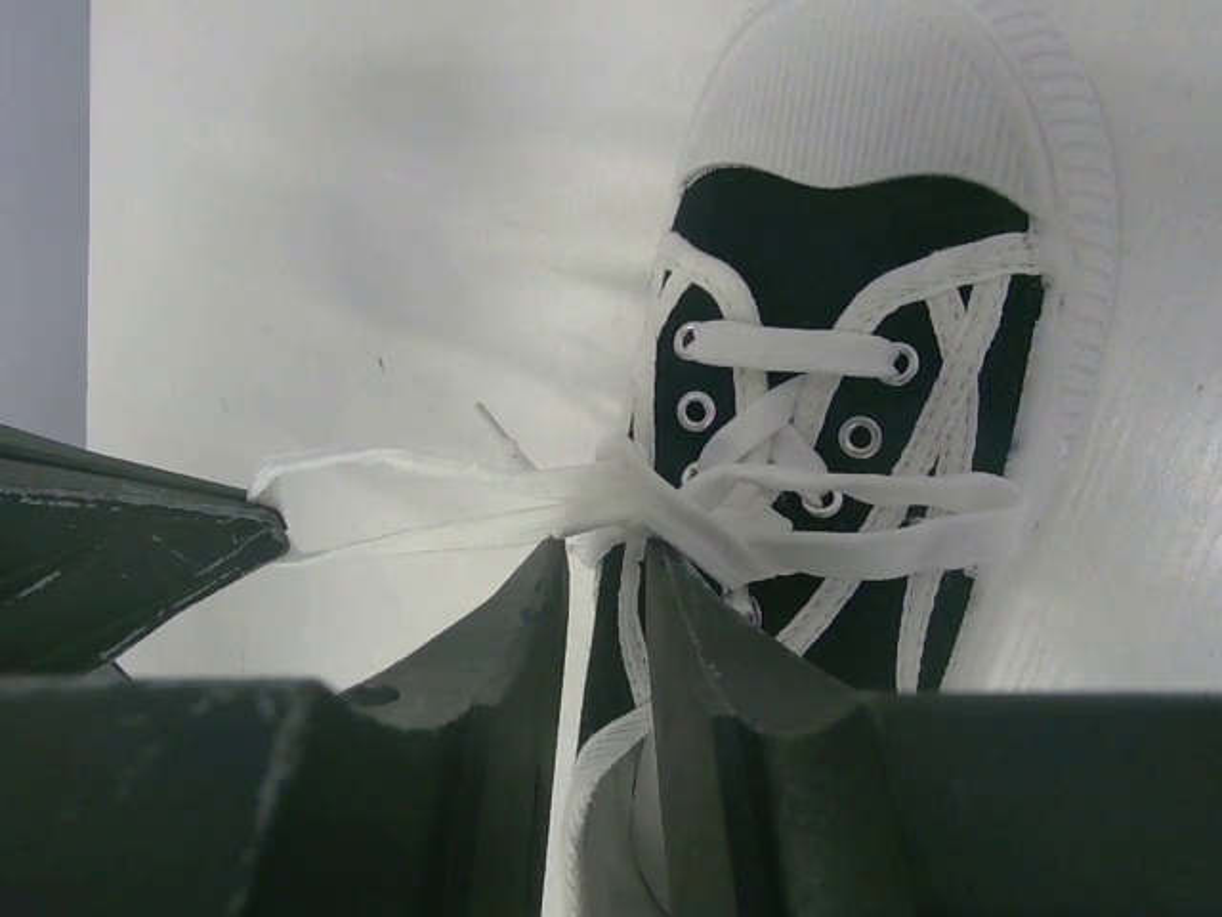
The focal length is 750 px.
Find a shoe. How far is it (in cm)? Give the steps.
Location: (871, 348)
Opposite edges: (654, 284), (1095, 376)
Span in the image = √((1095 − 654)² + (376 − 284)²) = 450 px
Actual span ≈ 9.3 cm
Distance = focal length × actual span / span in the image = 750 × 9.3 / 450 = 15.5 cm
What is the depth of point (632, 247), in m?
0.225
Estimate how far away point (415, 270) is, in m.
0.282
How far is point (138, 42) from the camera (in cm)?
38.6
